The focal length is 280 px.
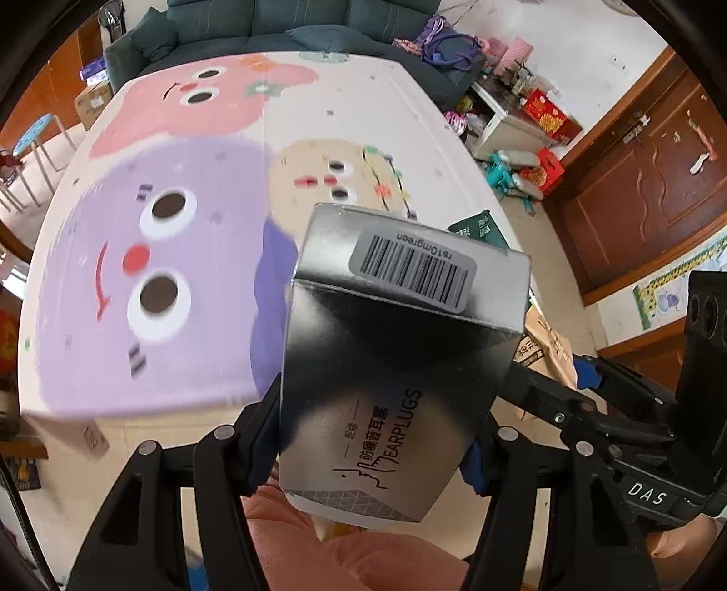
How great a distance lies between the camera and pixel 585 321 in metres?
1.288

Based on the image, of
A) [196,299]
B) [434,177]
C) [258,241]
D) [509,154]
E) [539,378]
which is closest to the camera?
[539,378]

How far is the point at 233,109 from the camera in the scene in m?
0.285

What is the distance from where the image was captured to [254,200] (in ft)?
0.793

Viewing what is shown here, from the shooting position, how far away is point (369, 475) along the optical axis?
2.86 inches

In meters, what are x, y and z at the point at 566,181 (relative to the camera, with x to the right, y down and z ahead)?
(1.387, -0.864, 1.385)

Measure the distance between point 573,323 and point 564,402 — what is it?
1597 mm

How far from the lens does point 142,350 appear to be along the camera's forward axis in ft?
0.562

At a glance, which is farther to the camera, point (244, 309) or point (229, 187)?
point (229, 187)

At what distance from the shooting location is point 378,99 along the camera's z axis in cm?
36.5

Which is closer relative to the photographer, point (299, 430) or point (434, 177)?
point (299, 430)

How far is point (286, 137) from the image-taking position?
0.282 m

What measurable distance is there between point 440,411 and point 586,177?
84.01 inches

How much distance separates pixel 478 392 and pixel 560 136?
74.00 inches

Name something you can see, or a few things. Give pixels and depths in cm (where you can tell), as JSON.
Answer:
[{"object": "table", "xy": [346, 105], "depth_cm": 33.7}, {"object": "wooden door", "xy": [645, 182]}]

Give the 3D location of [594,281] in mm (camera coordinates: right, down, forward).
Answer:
(1530, -174, 1372)

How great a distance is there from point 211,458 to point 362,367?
46 millimetres

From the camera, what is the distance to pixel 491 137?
48.73 inches
